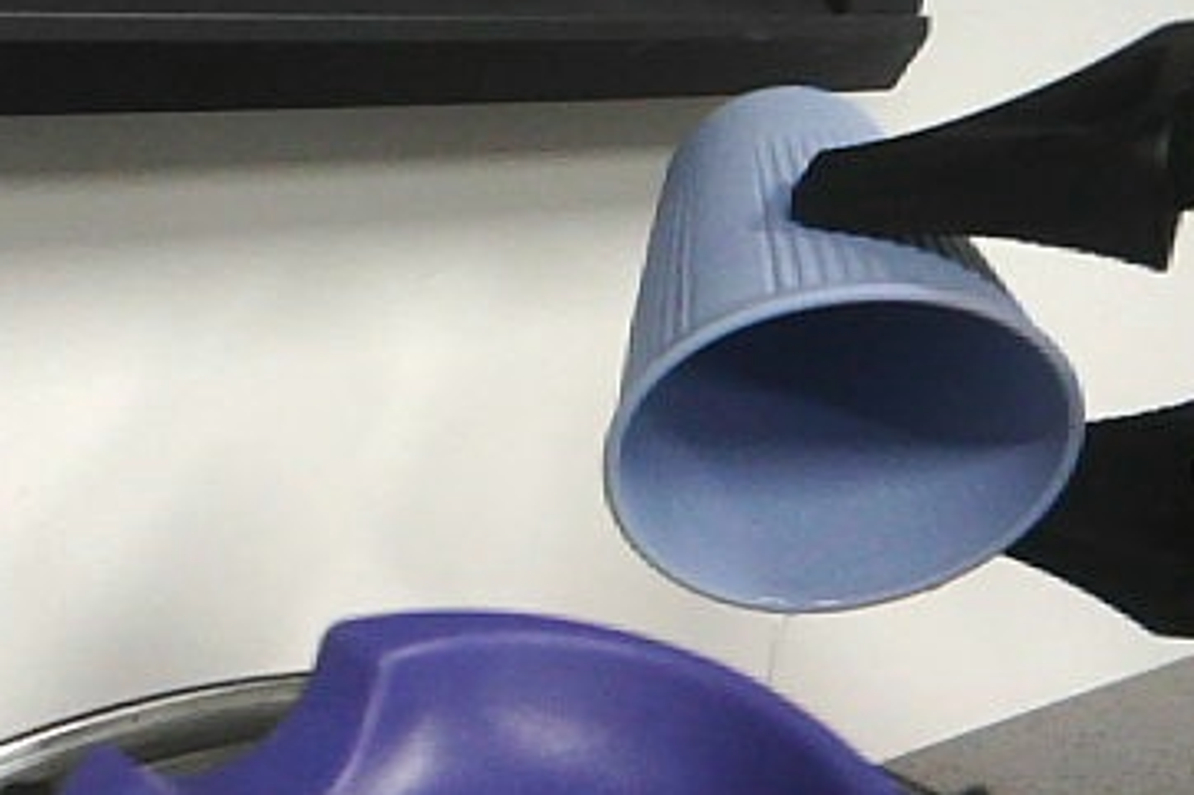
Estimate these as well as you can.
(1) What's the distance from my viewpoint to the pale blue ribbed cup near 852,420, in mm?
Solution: 339 mm
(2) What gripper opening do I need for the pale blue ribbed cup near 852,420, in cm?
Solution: 8.3 cm
